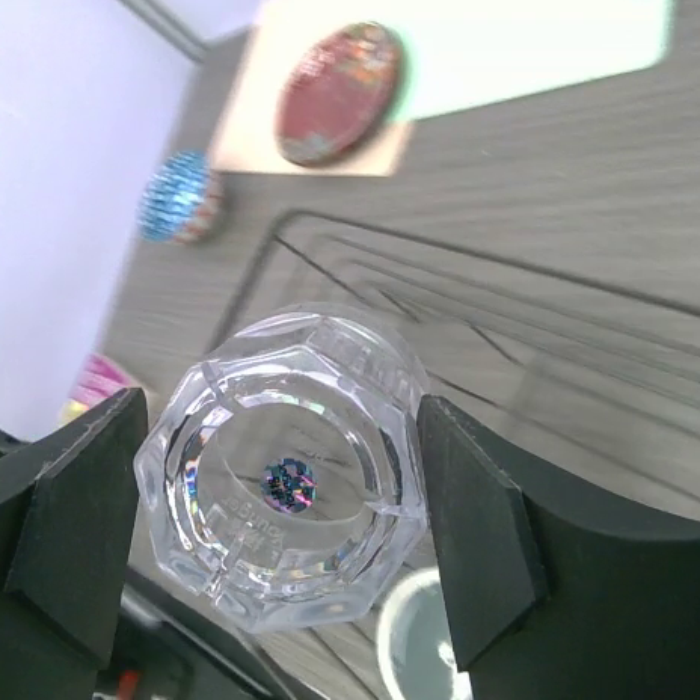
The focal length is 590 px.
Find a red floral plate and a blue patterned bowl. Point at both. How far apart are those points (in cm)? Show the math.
Red floral plate: pixel (340, 92), depth ≈ 61.0 cm
Blue patterned bowl: pixel (181, 201), depth ≈ 69.0 cm
Gap across the image ≈ 20.3 cm
Depth gap = 69.0 - 61.0 = 8.0 cm
Total distance = sqrt(gap across the image^2 + depth gap^2) = sqrt(20.3^2 + 8.0^2) = 21.8 cm
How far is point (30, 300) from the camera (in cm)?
75.9
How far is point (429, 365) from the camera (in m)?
0.452
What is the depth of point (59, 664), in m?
0.087
